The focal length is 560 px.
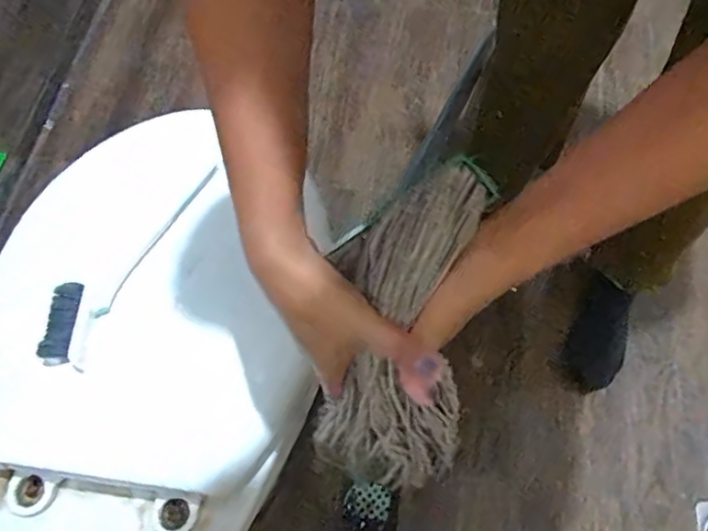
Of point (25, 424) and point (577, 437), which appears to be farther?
point (577, 437)

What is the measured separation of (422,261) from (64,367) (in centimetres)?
39.4

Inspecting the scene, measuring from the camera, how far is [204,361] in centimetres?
57.2

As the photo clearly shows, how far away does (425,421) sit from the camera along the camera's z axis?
37.1 cm

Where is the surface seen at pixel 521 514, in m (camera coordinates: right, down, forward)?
(0.255, 0.380, 0.849)

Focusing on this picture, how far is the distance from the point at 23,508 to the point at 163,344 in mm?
204

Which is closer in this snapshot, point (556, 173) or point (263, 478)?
point (556, 173)

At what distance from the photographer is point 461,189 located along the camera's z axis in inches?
13.92

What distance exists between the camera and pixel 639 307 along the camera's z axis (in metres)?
0.939

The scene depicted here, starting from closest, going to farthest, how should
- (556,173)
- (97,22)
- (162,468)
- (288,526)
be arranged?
(556,173) → (162,468) → (288,526) → (97,22)

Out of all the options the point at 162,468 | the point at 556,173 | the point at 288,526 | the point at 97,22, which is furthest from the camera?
the point at 97,22

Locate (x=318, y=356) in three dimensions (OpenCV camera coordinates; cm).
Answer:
(-2.2, 5.8, 36.1)

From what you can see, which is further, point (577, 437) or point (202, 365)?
point (577, 437)

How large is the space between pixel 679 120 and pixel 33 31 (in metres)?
1.467

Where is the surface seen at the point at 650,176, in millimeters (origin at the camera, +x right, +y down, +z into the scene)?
(172, -51, 318)

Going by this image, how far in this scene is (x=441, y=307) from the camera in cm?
35.8

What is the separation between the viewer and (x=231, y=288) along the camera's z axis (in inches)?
22.13

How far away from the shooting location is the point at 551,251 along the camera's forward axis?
0.348m

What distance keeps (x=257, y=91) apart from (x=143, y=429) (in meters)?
0.372

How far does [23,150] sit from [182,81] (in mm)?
343

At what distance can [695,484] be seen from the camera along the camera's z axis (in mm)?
848

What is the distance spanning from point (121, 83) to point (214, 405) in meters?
0.919

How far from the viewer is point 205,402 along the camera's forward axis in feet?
1.834
